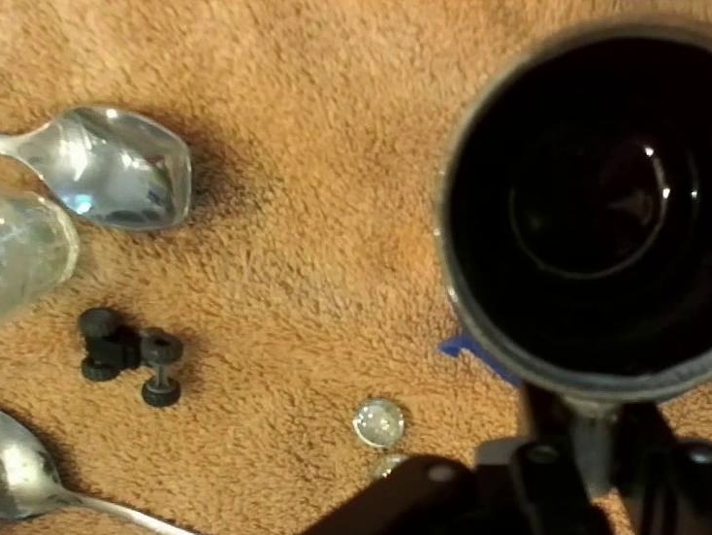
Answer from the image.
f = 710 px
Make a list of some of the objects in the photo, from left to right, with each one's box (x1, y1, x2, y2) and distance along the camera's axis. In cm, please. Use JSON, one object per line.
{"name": "black plastic wheel part", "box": [78, 307, 122, 339], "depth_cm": 24.3}
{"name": "black plastic wheel part", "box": [81, 356, 121, 383], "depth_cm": 25.2}
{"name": "black plastic wheel part", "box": [141, 330, 183, 366], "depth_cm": 24.1}
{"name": "black plastic wheel part", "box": [142, 378, 181, 408], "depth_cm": 24.8}

